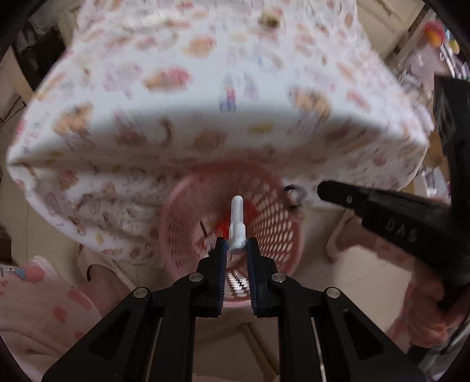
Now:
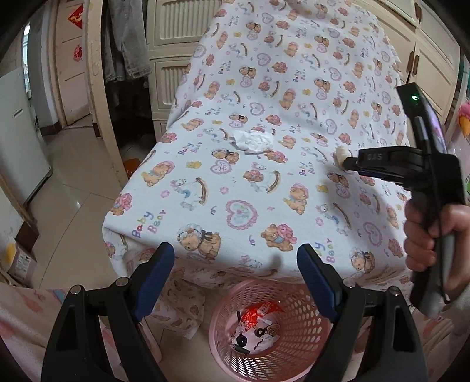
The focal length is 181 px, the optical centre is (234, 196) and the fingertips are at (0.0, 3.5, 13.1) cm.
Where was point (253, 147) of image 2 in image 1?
[149, 24]
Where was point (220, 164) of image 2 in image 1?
[111, 50]
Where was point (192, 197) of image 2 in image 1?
[76, 87]
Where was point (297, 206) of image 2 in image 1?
[199, 54]
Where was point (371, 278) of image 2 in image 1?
[333, 135]
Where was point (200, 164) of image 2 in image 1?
[91, 59]
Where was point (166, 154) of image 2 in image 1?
[61, 68]
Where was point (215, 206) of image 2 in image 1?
[95, 82]
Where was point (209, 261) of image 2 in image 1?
[88, 140]
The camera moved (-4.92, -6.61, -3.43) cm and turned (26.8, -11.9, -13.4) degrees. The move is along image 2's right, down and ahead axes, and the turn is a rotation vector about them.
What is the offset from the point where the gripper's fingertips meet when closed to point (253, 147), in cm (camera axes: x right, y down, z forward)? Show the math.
In image 1: (149, 24)
Lens distortion: too large to triangulate
Depth ~ 24.3 cm
Right of the camera ~ 2.7 cm
Down from the camera ~ -6.7 cm
Offset = (right, down, depth) - fingertips = (2.7, -6.7, 24.3) - (0.0, 3.5, 13.1) = (2.7, -10.2, 11.2) cm
Between the fingers? no
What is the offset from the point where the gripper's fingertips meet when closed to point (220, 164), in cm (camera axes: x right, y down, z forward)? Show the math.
In image 1: (111, 50)
Lens distortion: too large to triangulate
Depth ~ 22.6 cm
Right of the camera = (x - centre x) * depth / focal length = (220 - 234) * 22.6 / 181 = -1.7 cm
Down from the camera = (y - centre y) * depth / focal length = (164 - 196) * 22.6 / 181 = -4.0 cm
Offset = (right, down, depth) - fingertips = (-1.7, -4.0, 22.6) - (0.0, 3.5, 13.1) = (-1.7, -7.5, 9.5) cm
Between the fingers? no
